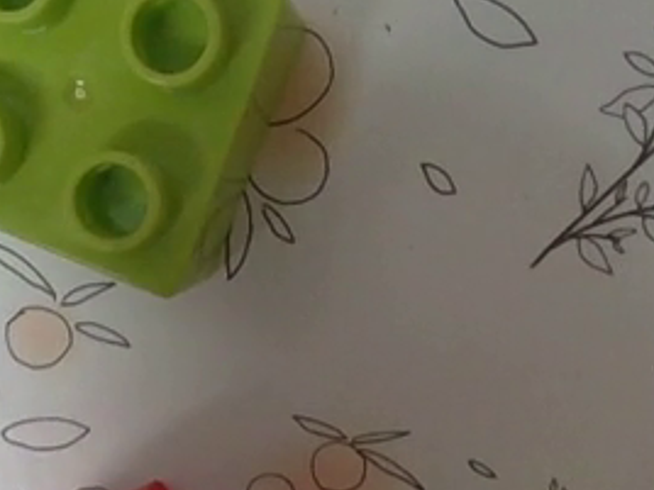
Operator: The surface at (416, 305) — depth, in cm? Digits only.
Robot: 11.2
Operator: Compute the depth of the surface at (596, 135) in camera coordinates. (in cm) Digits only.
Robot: 10.9
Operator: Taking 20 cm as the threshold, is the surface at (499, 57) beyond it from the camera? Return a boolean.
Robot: false
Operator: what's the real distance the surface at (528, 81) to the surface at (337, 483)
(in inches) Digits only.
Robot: 2.0
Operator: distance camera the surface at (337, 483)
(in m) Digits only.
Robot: 0.114
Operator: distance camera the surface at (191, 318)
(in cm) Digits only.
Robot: 11.4
